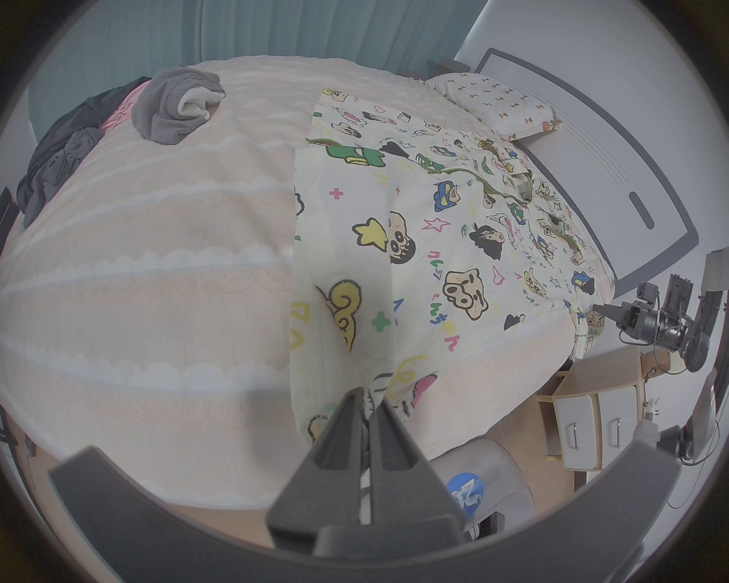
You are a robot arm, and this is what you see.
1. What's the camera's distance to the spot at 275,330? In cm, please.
10.5 cm
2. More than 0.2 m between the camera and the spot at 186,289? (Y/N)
N
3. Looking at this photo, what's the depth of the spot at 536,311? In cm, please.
17.4 cm
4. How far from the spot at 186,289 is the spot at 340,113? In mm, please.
300 mm
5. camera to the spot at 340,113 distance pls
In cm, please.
22.5 cm
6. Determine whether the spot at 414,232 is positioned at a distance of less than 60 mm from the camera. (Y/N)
N
